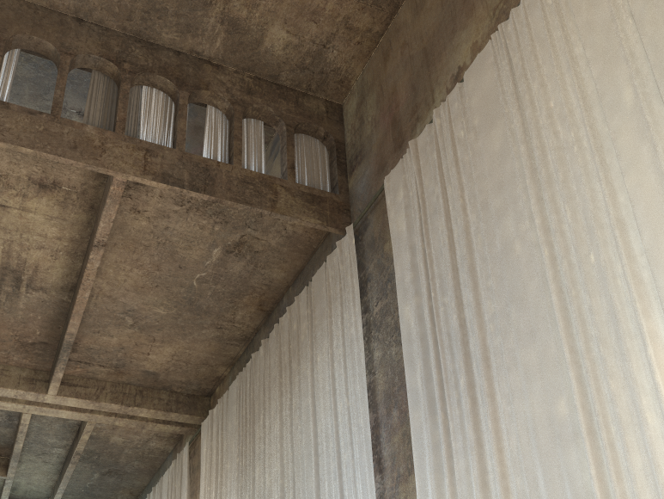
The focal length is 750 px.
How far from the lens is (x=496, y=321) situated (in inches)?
299

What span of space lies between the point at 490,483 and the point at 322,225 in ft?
18.2

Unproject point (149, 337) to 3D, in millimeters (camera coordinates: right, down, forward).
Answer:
(-3679, 1762, 15059)

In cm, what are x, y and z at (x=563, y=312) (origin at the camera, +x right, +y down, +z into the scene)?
(201, 56, 665)

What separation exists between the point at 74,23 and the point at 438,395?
7906 millimetres

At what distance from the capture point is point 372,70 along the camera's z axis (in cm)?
1258

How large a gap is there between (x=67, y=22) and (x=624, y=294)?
30.1 feet

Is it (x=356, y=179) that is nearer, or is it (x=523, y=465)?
(x=523, y=465)

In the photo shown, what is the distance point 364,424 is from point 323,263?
3.33m

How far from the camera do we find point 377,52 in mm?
12560

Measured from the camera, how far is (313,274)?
1292 cm

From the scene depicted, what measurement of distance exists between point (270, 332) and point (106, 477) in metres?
9.96

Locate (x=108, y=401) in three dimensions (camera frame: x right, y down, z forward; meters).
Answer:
(-4.92, 3.30, 16.17)

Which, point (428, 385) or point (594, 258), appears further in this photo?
point (428, 385)

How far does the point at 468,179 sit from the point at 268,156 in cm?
873

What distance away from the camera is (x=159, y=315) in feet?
47.3

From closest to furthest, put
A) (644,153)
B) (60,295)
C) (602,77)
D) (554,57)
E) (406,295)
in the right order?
(644,153), (602,77), (554,57), (406,295), (60,295)

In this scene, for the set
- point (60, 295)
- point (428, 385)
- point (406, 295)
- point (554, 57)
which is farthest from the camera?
point (60, 295)

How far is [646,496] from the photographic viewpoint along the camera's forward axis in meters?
5.33

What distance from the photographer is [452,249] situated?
867 cm

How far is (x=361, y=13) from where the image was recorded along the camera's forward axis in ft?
39.8

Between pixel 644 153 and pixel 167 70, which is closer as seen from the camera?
pixel 644 153

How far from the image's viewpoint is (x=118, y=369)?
52.6 ft
